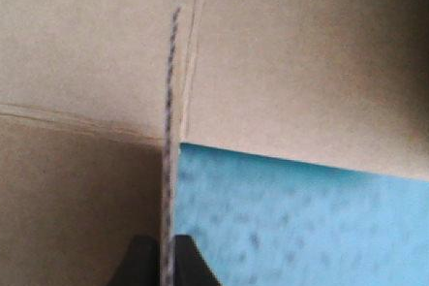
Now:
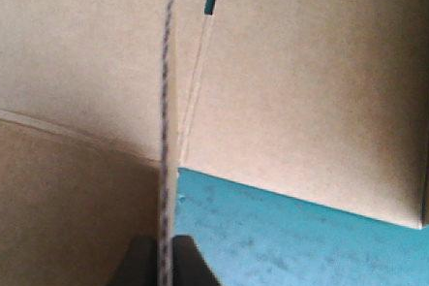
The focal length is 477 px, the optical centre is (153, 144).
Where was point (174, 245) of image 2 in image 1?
on the gripper
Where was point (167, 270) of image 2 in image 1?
on the gripper
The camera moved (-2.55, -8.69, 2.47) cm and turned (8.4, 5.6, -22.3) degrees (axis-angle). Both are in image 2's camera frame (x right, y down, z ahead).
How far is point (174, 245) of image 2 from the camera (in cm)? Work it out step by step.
Match in image 1: it moves with the camera, so can't triangulate
Depth by eye ≈ 11.1 cm
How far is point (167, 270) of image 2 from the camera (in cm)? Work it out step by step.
Match in image 1: it moves with the camera, so can't triangulate
Depth by eye ≈ 10.3 cm
